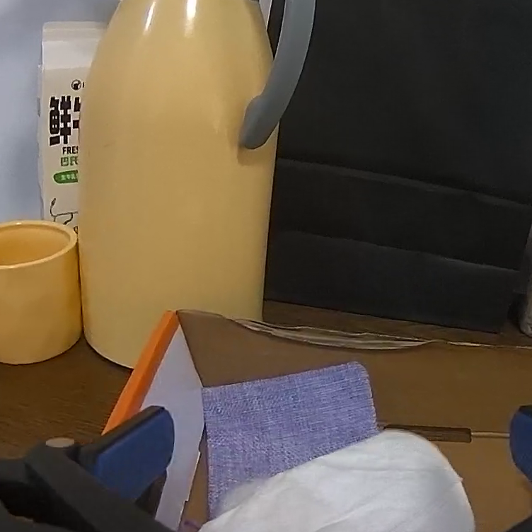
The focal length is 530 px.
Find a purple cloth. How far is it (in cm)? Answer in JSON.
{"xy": [265, 428], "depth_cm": 28.8}
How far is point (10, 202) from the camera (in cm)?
57.4
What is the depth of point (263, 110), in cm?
28.4
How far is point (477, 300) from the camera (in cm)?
47.0
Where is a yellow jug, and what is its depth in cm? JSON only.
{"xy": [187, 96], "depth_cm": 28.2}
